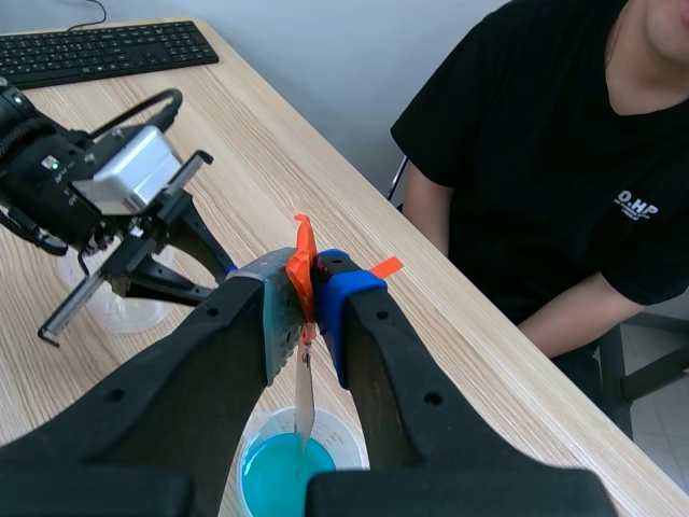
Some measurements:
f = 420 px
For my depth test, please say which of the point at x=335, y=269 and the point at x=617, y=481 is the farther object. The point at x=617, y=481.
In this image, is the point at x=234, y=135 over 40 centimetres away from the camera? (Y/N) Y.
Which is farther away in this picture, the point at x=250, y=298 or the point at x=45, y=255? The point at x=45, y=255.
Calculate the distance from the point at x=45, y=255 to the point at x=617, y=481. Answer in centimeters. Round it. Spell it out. Sixty-five centimetres.
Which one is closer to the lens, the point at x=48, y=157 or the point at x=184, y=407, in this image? The point at x=184, y=407.
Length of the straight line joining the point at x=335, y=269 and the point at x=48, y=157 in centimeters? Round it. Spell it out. Twenty-four centimetres.
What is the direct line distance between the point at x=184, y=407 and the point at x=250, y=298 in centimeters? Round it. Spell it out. Three centimetres.
